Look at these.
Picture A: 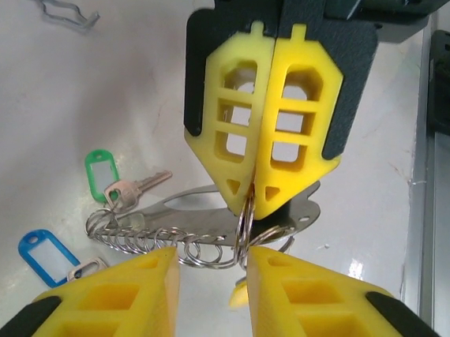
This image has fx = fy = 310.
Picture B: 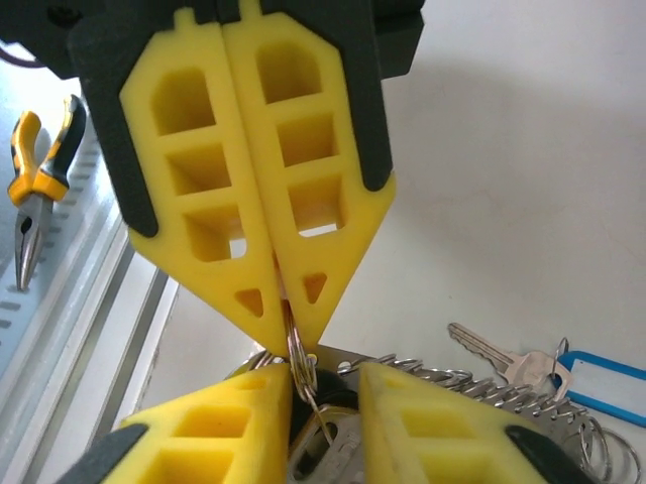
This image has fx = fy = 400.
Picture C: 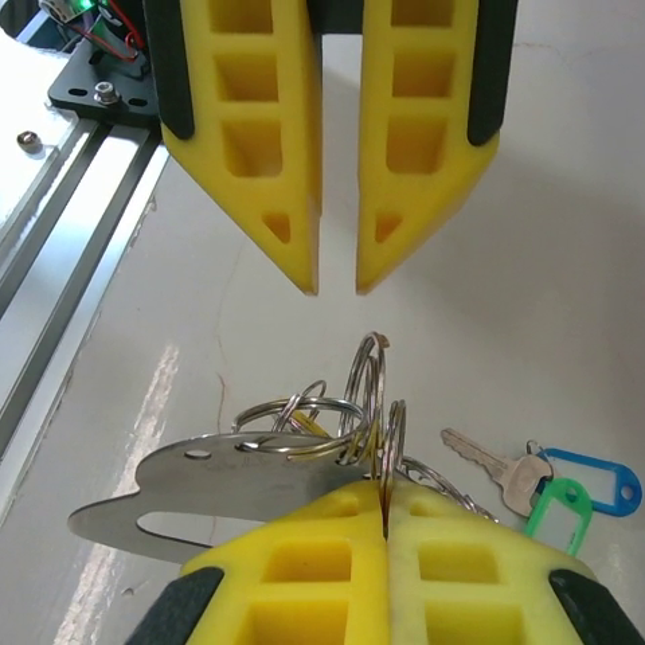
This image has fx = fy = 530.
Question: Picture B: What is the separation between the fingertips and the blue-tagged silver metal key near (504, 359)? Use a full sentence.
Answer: The blue-tagged silver metal key near (504, 359) lies roughly 0.117 m from the fingertips.

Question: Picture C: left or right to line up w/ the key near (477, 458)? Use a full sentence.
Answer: Horizontally, the key near (477, 458) is offset from the gripper to the right.

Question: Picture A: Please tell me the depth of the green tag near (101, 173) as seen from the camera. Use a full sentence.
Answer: From the lens, the green tag near (101, 173) is about 0.243 m away.

